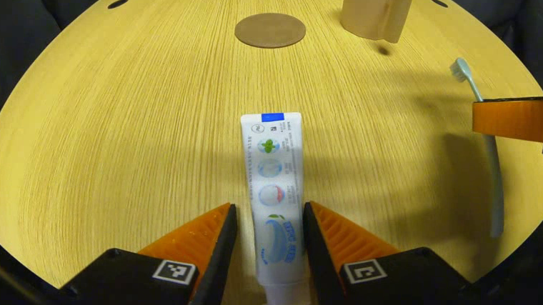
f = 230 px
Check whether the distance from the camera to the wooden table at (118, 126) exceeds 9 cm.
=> Yes.
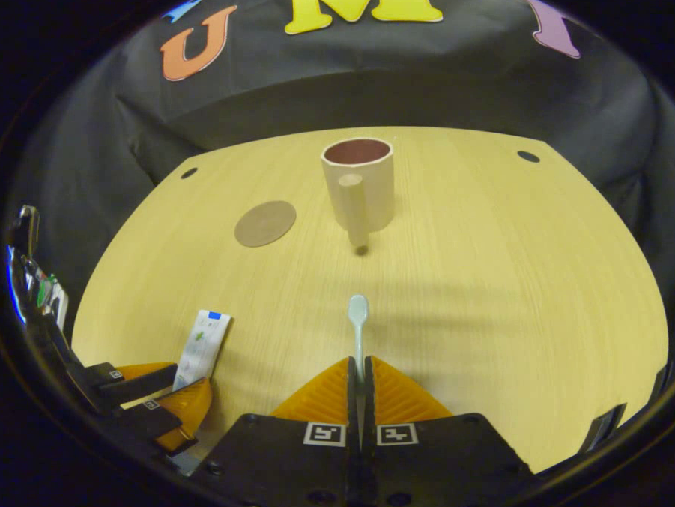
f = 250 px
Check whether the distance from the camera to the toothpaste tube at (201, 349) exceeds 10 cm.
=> Yes.
